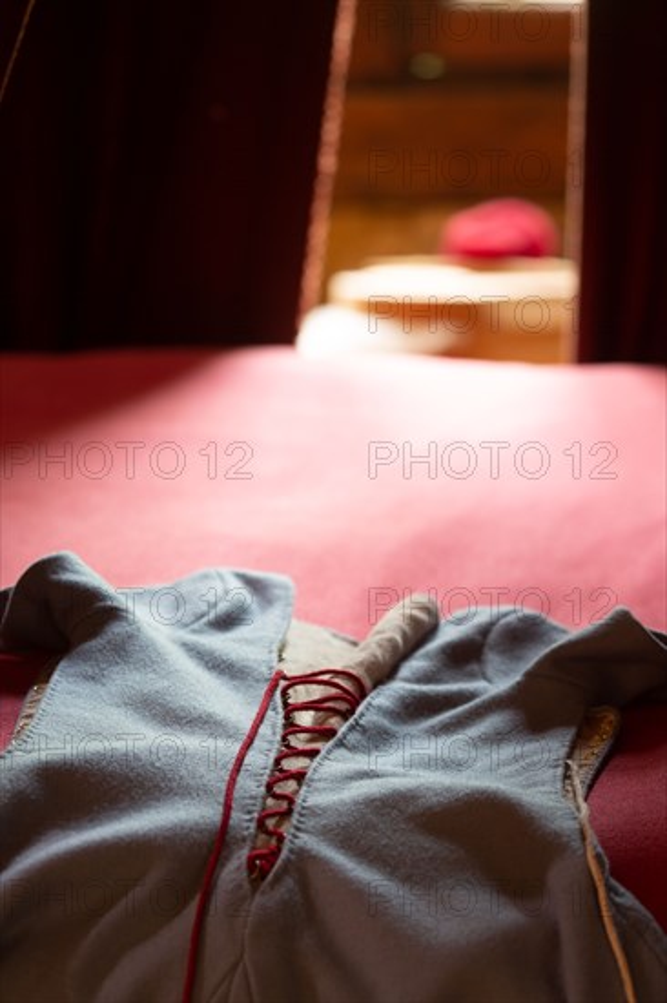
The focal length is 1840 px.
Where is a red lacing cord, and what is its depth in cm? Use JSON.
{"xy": [299, 752], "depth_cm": 119.6}
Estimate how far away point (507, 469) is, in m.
1.597
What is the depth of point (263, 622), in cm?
131.0
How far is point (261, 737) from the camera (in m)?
1.200
